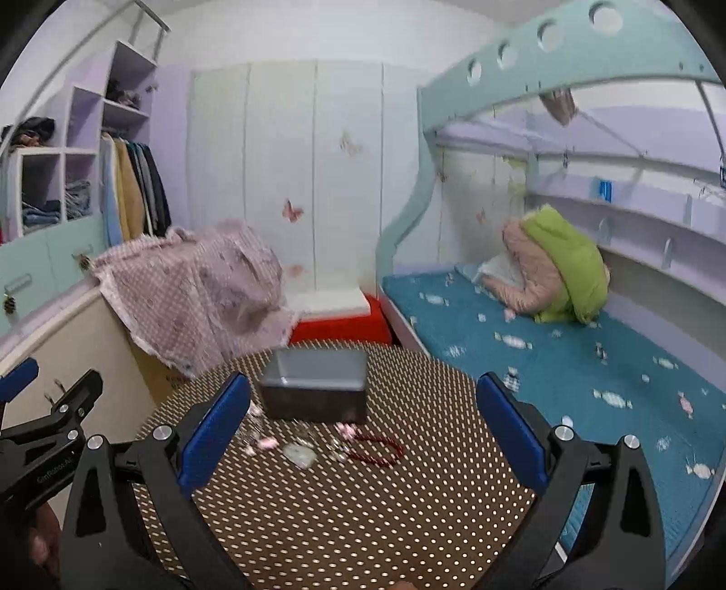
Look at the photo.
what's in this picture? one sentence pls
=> A bedroom seen past black and blue grippers, with a dotted brown table holding a dark box and some jewellery, a bed with a teal cover on the right, and open shelves with clothes on the left.
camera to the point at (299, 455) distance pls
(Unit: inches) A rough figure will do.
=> 12
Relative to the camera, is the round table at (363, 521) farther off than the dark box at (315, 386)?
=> No.
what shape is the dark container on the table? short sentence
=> It's a rectangular box.
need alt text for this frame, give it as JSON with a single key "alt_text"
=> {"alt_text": "Robot grippers over a polka-dot table with a dark box and jewellery, in a bedroom with a bed and clothes shelves"}
